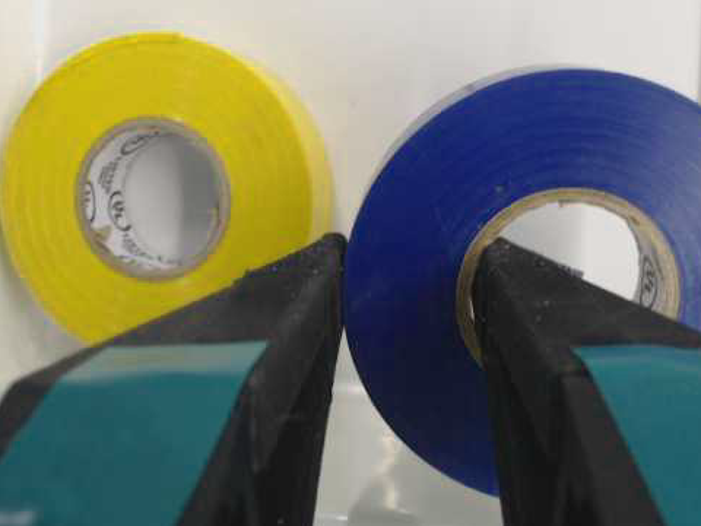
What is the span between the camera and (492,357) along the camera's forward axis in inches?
5.15

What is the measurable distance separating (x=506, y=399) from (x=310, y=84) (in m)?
0.12

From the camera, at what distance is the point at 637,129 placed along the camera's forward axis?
135 mm

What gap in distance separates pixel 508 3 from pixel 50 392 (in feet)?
0.50

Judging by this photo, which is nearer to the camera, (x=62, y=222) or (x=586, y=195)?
(x=586, y=195)

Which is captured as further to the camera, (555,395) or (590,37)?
(590,37)

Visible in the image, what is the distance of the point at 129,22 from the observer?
0.734 ft

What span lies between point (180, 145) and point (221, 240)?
0.03 meters

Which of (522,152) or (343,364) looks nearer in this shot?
(522,152)

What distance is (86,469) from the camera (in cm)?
7.4

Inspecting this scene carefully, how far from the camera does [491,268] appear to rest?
127 mm

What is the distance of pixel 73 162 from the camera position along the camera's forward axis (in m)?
0.21

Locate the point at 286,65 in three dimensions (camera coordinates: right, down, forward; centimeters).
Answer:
(-1.5, -4.6, 21.7)

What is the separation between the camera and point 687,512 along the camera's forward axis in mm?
69

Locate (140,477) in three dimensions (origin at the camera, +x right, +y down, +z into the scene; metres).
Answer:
(-0.017, 0.017, 0.075)

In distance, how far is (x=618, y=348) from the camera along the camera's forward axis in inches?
3.68

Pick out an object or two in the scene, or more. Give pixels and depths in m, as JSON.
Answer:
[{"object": "glossy blue tape roll", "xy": [583, 247], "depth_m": 0.207}]

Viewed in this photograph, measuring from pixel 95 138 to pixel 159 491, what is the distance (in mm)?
149
